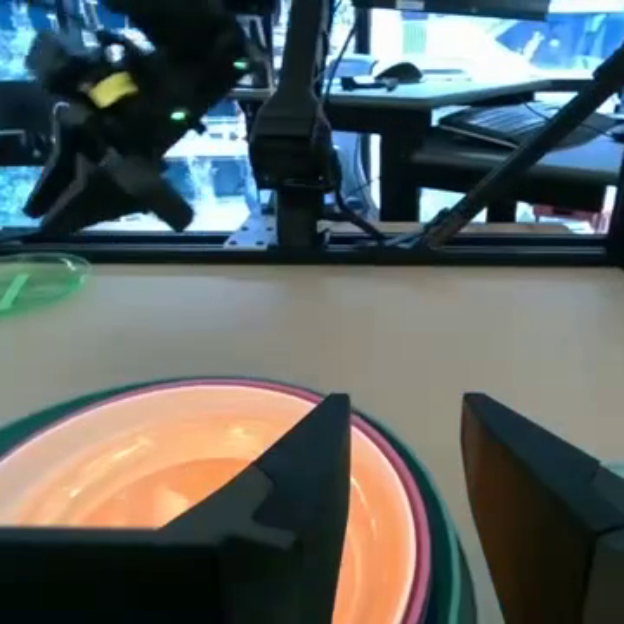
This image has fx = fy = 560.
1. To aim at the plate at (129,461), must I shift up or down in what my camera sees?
Down.
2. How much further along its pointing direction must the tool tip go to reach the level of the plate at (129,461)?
Around 13.6 centimetres.
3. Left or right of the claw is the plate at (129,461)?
Left.
